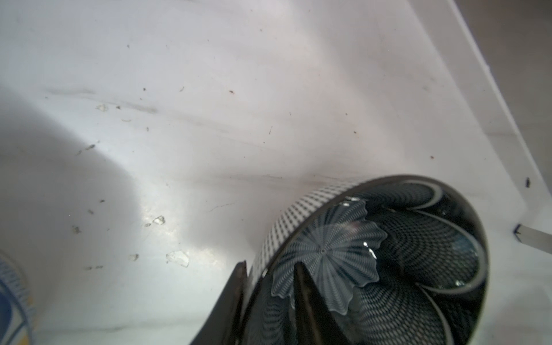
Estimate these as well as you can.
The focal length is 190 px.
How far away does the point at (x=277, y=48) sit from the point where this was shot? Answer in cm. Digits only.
10.5
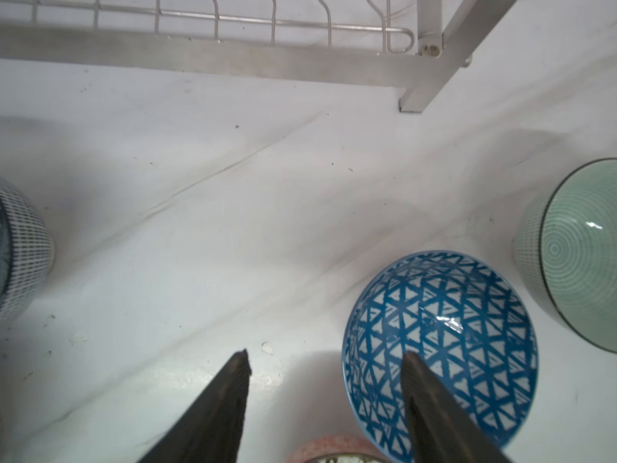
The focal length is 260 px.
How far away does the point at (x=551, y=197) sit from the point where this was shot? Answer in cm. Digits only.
15.2
